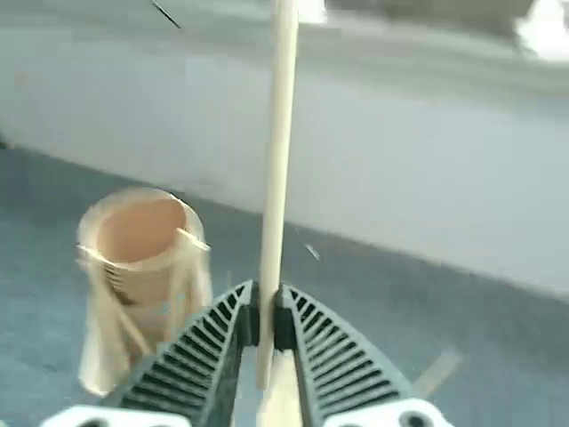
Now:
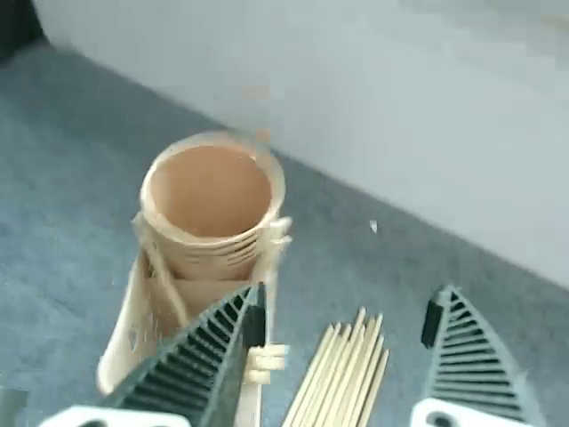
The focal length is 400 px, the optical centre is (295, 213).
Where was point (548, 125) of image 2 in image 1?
[419, 141]
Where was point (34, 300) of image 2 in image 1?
[11, 365]
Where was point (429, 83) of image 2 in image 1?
[325, 124]
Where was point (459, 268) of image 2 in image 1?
[387, 270]
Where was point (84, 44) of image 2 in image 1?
[32, 139]
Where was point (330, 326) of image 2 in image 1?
hidden
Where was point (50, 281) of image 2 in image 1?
[23, 347]
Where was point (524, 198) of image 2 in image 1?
[422, 202]
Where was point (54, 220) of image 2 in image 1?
[21, 293]
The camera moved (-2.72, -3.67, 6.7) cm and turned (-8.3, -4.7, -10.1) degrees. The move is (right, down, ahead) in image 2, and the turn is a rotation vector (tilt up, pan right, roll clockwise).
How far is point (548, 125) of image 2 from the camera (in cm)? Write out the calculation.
Match in image 1: (419, 141)
Lens distortion: small
Without the rotation = (419, 141) rotated by (8.3, 4.7, 10.1) degrees = (478, 104)
Parallax in x = 478 − 548 = -70 px
Pixels from centre = 478 − 295 = 183 px
Depth = (focal length × move right − pixels from centre × move ahead) / parallax = (400 × (-2.72) − 183 × 6.7) / (-70) = (-1088 − 1226.1) / (-70) = -2314.1 / (-70) = 33.1 cm
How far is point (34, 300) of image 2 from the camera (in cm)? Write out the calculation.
Match in image 1: (11, 365)
Lens distortion: small
Without the rotation = (11, 365) rotated by (8.3, 4.7, 10.1) degrees = (51, 252)
Parallax in y = 252 − 300 = -48 px
Pixels from centre = 252 − 213 = 39 px
Depth = (focal length × move down − pixels from centre × move ahead) / parallax = (400 × (-3.67) − 39 × 6.7) / (-48) = (-1468 − 261.3) / (-48) = -1729.3 / (-48) = 36.0 cm
